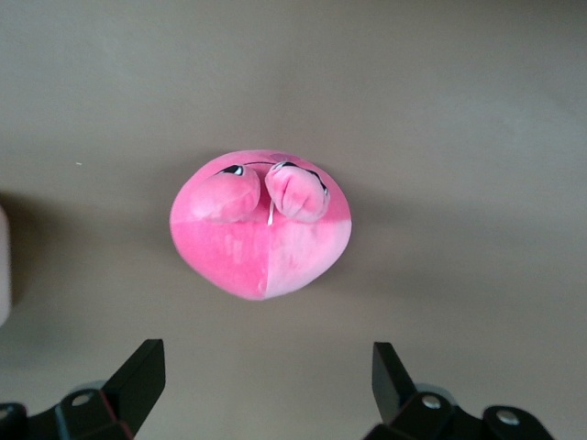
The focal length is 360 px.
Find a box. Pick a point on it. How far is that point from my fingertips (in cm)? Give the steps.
Where the fingertips would meet: at (272, 350), depth ≈ 16.4 cm
Box: at (4, 266), depth ≈ 43.2 cm
Forward = object depth - fingertip depth = 43.2 - 16.4 = 26.8 cm
Right of the fingertips ≈ -34.7 cm
Down from the fingertips ≈ -0.5 cm
Straight-line distance = sqrt(forward^2 + right^2 + down^2) = sqrt(26.8^2 + (-34.7)^2 + (-0.5)^2) = 43.8 cm
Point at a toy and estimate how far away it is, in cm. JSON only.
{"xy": [260, 234], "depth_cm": 31.5}
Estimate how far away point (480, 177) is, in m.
0.442
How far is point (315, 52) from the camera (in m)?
0.399
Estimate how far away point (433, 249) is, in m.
0.465
